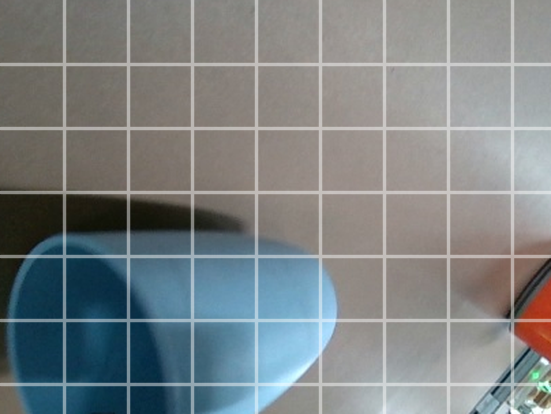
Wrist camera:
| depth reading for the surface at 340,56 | 21.2 cm |
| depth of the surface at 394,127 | 26.8 cm |
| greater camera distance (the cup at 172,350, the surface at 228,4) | the surface at 228,4 |
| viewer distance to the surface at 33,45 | 13.5 cm |
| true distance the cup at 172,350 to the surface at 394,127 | 17.6 cm |
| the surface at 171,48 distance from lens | 16.1 cm |
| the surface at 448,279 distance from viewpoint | 47.9 cm |
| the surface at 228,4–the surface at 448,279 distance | 38.1 cm |
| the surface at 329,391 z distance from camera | 43.7 cm |
